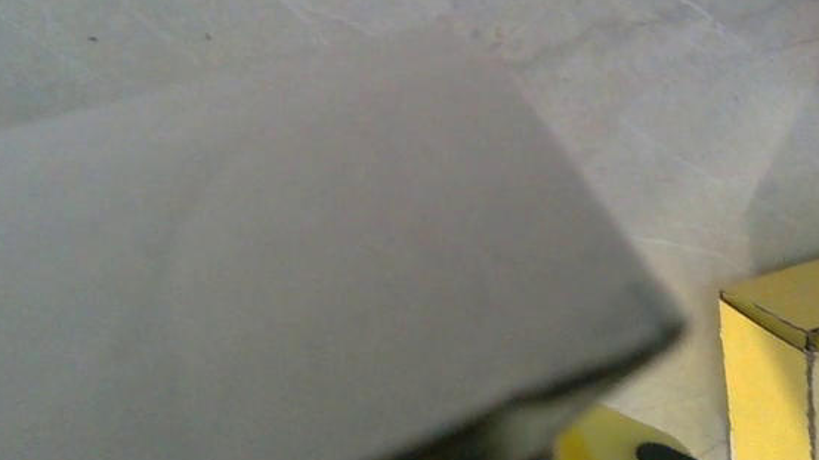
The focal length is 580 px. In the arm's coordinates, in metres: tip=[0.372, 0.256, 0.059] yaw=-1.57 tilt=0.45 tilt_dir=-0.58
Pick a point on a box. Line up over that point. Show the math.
Box: pixel (818, 333)
Where the gripper would land: (422, 346)
Offset right in the picture ≈ 0.087 m
Offset up in the picture ≈ -0.006 m (measured parallel to the ground, though from here the point appears above the landing spot)
Picture right, in the arm's axes = (cos(yaw), sin(yaw)) = (cos(-1.57), sin(-1.57)) = (0.001, -1.000)
Picture up, in the arm's axes = (-sin(yaw), cos(yaw)) = (1.000, 0.001)
Move = offset right * picture right + offset up * picture up = 0.087 * (0.001, -1.000) + (-0.006) * (1.000, 0.001) = (-0.006, -0.087) m
Goal = tip + move = (0.372, 0.256) + (-0.006, -0.087) = (0.366, 0.169) m
Distance to move = sqrt((-0.006)^2 + (-0.087)^2) = 0.087 m
Lined up already (within 0.02 m)? 0.087 >= 0.02, so no
